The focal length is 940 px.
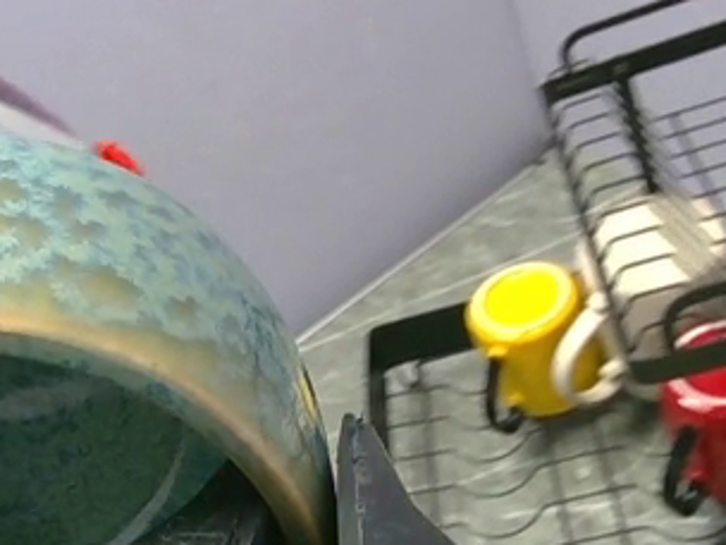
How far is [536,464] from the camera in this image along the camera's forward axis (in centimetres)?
69.0

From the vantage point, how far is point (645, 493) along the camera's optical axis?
2.110 ft

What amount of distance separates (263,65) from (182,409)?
2.555ft

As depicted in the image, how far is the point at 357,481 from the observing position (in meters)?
0.111

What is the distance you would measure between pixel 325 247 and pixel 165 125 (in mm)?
217

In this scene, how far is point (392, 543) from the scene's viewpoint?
9.2 centimetres

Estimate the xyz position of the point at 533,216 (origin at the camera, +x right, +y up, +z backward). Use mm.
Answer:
(169, 55, -941)

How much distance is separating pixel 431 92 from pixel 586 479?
1.465ft

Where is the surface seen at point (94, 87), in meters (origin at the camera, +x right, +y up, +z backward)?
(-0.222, 0.152, -0.779)

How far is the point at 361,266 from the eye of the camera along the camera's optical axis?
991 mm

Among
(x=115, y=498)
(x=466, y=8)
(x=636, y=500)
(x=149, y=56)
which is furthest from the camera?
(x=466, y=8)

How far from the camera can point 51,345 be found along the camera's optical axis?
0.095 m

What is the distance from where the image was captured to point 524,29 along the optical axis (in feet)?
3.168

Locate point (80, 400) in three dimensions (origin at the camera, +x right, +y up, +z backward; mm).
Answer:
(-49, -22, -160)

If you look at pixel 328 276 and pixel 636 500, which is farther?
pixel 328 276

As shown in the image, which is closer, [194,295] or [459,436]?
[194,295]

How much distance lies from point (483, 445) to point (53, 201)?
2.105ft

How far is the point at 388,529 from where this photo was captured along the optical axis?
95 mm

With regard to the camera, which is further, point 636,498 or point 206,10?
point 206,10

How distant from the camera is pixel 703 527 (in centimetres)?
61.0

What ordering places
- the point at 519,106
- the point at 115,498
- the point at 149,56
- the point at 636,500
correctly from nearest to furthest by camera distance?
the point at 115,498, the point at 636,500, the point at 149,56, the point at 519,106

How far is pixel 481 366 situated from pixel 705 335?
1.211ft

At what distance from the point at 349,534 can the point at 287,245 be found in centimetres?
84.3
